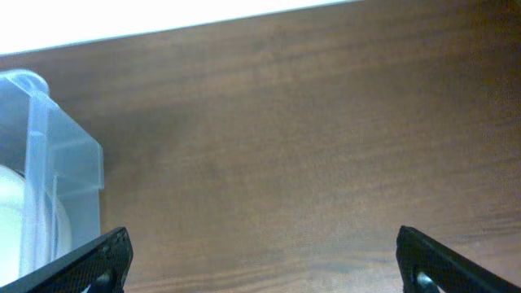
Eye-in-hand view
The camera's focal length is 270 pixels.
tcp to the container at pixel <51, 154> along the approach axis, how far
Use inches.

About 6.0 in.

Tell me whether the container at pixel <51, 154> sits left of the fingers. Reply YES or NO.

YES

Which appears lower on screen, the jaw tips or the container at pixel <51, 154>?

The jaw tips.

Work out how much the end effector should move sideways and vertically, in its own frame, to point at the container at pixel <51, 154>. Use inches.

7.9 in to the left, 1.6 in down.

